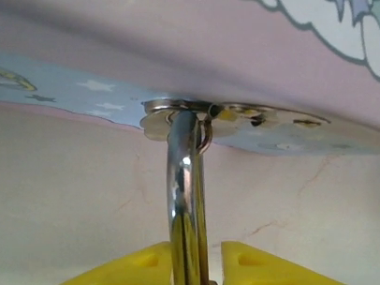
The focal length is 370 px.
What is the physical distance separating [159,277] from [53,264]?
0.04 metres

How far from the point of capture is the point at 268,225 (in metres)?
0.15

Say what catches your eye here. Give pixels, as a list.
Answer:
- padlock (188, 208)

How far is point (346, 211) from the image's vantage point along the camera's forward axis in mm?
193

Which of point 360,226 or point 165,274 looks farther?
point 360,226

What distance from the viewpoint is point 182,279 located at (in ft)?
0.23

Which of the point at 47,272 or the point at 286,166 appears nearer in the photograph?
the point at 47,272

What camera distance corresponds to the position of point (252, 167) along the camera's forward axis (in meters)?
0.15

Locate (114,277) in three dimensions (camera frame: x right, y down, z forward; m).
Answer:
(-0.015, 0.027, 0.074)

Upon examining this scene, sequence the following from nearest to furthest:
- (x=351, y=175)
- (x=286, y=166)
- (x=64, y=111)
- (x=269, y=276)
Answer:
(x=269, y=276), (x=64, y=111), (x=286, y=166), (x=351, y=175)

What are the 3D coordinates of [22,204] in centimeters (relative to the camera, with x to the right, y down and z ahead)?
(-4.4, 1.6, 9.6)

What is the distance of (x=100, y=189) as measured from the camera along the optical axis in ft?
0.36

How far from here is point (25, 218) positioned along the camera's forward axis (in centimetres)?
9.7

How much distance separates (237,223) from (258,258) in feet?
0.21

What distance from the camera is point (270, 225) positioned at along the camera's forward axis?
0.16 m

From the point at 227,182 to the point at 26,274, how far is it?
74 millimetres

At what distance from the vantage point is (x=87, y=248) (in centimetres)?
10.7

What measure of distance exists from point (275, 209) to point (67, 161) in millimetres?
92
